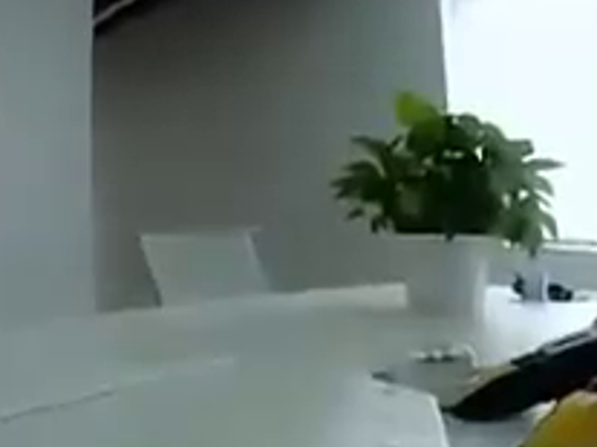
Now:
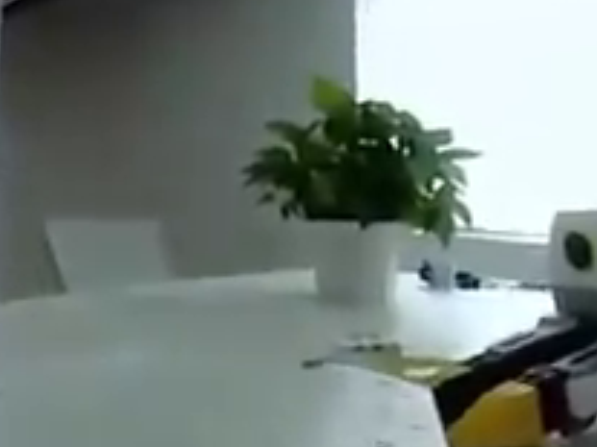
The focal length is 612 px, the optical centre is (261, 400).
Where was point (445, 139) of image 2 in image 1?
[527, 150]
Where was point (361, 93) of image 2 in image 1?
[450, 105]
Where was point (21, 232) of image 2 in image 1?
[120, 246]
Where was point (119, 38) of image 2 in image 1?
[211, 55]
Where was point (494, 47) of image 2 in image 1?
[581, 54]
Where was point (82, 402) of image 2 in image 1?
[157, 409]
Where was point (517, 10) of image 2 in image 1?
out of view
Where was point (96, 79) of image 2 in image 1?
[191, 95]
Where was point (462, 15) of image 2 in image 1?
[548, 23]
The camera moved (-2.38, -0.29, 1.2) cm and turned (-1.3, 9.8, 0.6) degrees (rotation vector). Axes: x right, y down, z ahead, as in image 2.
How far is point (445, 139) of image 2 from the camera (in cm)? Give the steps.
Match in image 1: (527, 150)
Lens distortion: too large to triangulate
Estimated depth ≈ 87.0 cm
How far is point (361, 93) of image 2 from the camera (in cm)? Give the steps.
Match in image 1: (450, 105)
Lens distortion: too large to triangulate
Estimated depth ≈ 223.7 cm
